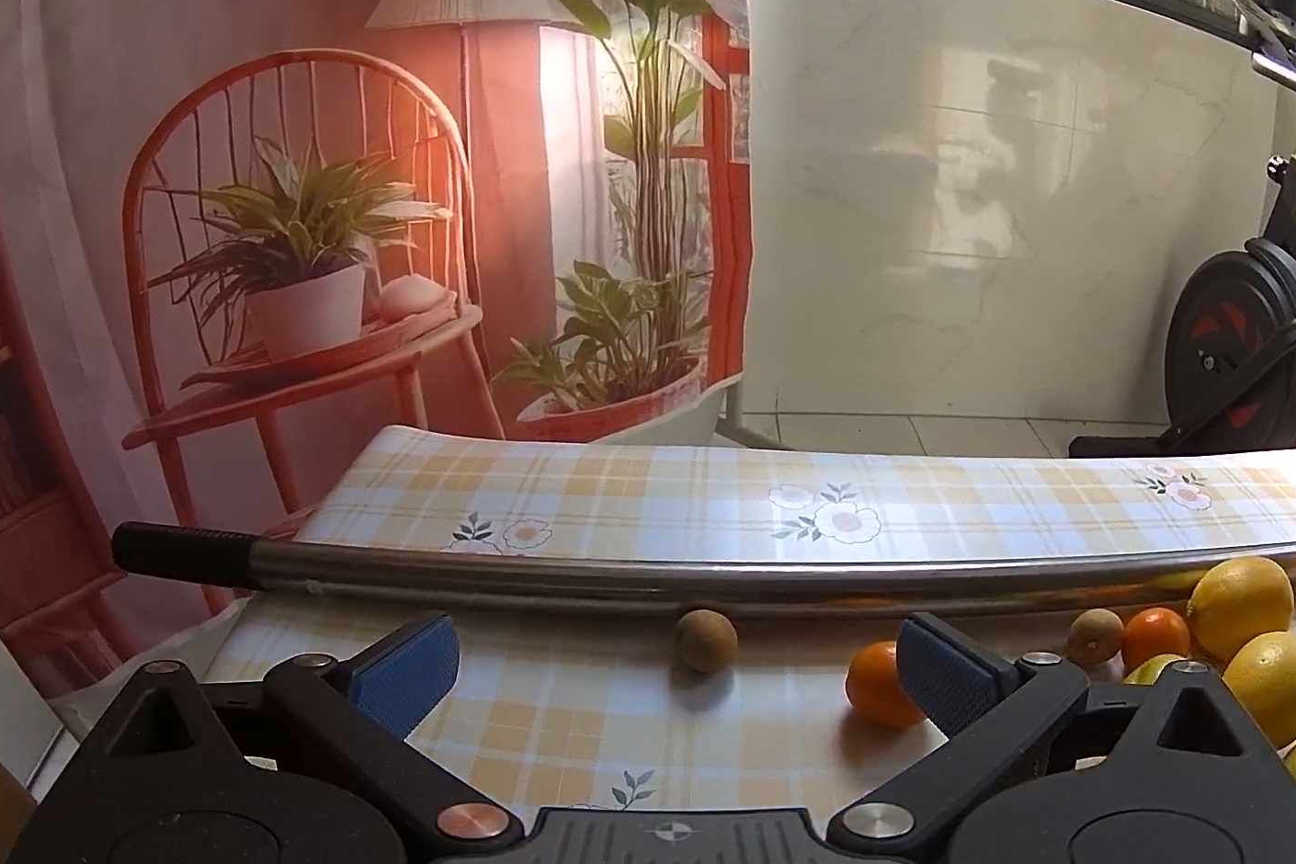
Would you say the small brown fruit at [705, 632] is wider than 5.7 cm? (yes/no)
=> no
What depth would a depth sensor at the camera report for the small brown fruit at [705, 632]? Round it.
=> approx. 29 cm
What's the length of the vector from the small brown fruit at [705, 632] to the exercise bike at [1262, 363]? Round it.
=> approx. 123 cm
